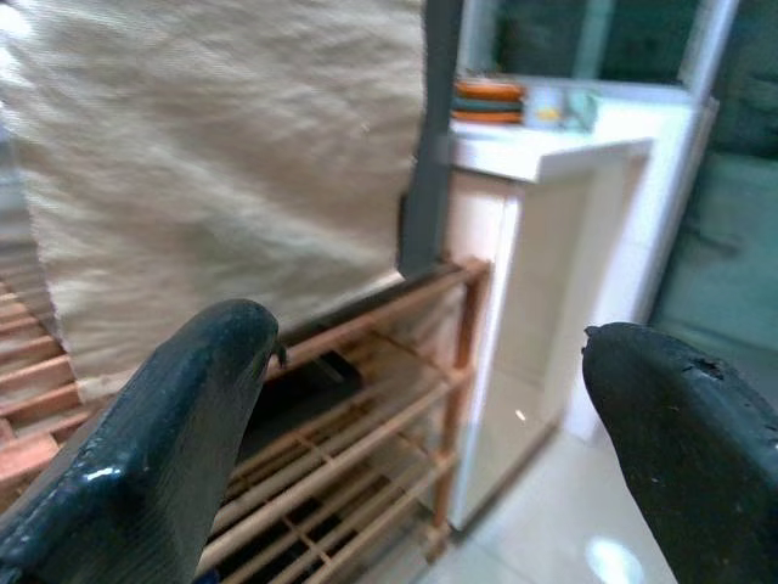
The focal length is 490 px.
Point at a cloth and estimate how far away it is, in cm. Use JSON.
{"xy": [220, 159], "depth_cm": 35.3}
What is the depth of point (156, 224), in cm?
33.5
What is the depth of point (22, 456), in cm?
32.0
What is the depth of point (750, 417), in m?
0.062
